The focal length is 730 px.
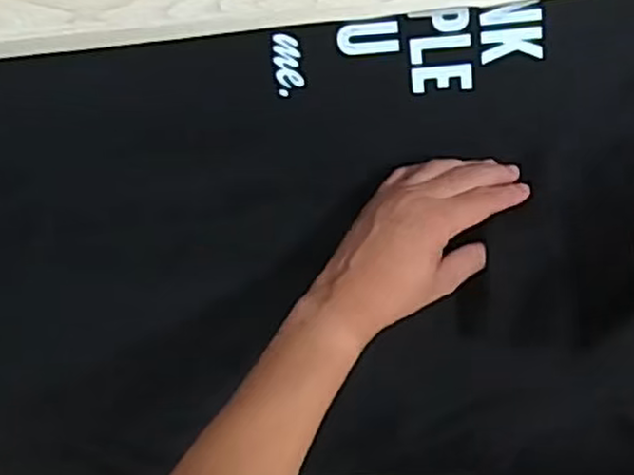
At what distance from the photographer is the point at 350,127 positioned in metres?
0.576

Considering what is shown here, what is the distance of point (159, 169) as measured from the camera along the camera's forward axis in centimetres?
60.1

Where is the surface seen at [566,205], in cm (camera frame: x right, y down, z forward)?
(19.6, -2.5, 55.6)

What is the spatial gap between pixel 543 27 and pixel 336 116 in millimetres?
171

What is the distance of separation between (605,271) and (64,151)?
0.444 metres

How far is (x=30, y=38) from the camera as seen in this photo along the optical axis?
59.9 cm

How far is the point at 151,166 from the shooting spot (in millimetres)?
601

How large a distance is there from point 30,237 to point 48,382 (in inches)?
5.04

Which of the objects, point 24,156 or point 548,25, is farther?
point 24,156

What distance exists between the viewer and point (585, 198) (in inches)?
21.82

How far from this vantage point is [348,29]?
1.820 feet

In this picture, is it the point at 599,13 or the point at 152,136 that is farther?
the point at 152,136

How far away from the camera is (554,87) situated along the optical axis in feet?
1.793

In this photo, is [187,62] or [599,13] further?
[187,62]

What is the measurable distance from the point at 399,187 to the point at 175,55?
206 millimetres

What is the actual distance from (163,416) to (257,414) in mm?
232

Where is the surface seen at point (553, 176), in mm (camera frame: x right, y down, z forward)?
(185, -48, 554)

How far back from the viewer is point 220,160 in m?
0.593

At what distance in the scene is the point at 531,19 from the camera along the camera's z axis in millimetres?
541

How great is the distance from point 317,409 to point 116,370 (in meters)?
0.252

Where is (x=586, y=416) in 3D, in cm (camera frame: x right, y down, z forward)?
(22.1, 14.6, 57.4)
